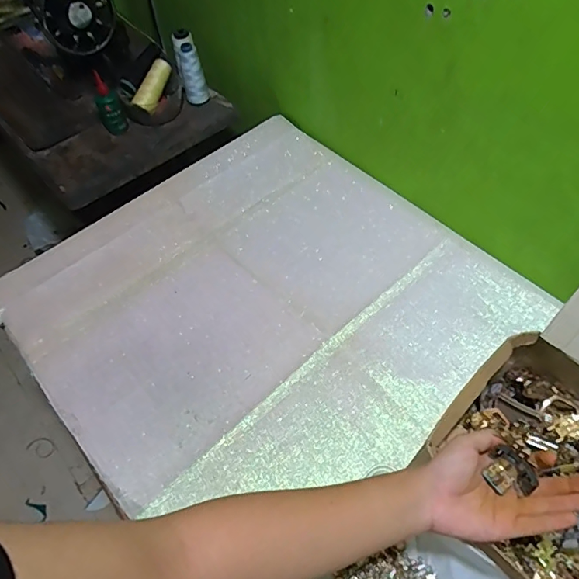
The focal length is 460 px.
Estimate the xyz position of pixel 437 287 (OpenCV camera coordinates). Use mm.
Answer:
(216, -3, 669)

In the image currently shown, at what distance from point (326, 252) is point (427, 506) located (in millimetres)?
423

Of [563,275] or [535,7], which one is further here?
[563,275]

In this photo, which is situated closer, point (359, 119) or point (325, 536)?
point (325, 536)

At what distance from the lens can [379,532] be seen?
35.7cm

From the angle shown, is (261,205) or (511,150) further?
(261,205)

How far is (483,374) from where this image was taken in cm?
48.2

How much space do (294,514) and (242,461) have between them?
0.216 m

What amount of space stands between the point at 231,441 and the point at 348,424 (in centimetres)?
14.5

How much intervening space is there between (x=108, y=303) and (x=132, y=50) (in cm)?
64.3

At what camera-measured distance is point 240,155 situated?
851 millimetres

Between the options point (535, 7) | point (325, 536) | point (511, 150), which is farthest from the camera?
point (511, 150)

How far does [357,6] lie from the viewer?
65.0cm

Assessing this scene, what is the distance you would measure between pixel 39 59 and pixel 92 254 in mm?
591

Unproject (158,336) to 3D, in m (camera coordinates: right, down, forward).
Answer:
(-0.185, 0.067, 0.650)

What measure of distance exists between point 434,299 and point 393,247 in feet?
0.366

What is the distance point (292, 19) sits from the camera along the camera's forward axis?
76.1 cm

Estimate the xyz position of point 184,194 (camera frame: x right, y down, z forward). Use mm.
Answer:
(-182, -165, 795)

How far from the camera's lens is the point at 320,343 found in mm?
632

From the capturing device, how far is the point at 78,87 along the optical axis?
1005 millimetres

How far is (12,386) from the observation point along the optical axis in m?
1.467

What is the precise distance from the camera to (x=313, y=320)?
0.654 m

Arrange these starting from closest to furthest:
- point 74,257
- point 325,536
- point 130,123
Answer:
point 325,536, point 74,257, point 130,123
